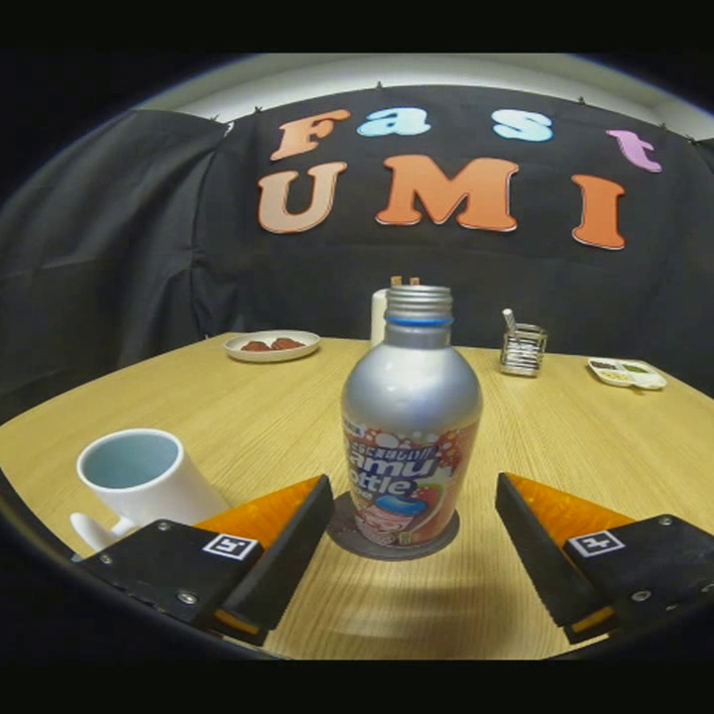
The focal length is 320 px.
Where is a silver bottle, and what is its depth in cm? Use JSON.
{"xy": [410, 421], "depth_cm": 13.9}
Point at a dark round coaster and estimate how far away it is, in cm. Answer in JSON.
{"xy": [353, 535], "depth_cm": 19.7}
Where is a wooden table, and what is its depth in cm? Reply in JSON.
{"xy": [635, 456], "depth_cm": 29.6}
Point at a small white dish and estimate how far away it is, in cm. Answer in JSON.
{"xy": [627, 372], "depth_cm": 55.0}
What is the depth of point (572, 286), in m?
0.738
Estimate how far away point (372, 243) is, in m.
0.796
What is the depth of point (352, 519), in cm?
21.4
